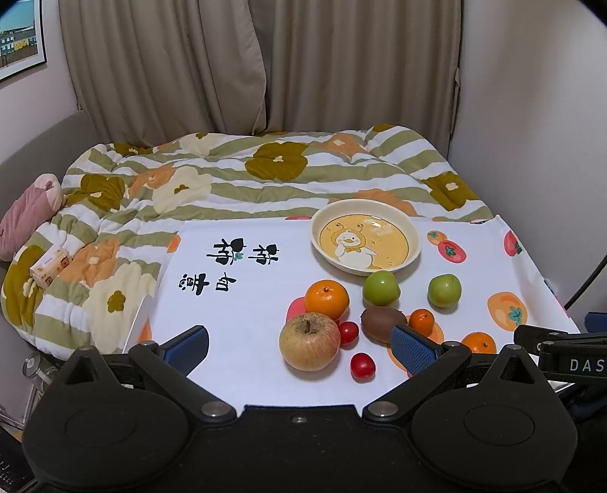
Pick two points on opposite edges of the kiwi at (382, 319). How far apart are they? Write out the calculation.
True span ≈ 4.6 cm
Endpoints: (375, 339), (388, 307)
Span in the image = √((388 − 375)² + (339 − 307)²) = 35 px
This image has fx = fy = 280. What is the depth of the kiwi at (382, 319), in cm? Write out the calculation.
Distance from the camera = focal length × true span ÷ span in the image = 280 × 4.6 ÷ 35 = 36.8 cm
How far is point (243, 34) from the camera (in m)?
0.906
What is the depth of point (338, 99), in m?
1.283
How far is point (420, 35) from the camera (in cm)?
97.8
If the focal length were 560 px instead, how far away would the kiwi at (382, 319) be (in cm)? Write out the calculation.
Distance from the camera = focal length × true span ÷ span in the image = 560 × 4.6 ÷ 35 = 73.6 cm
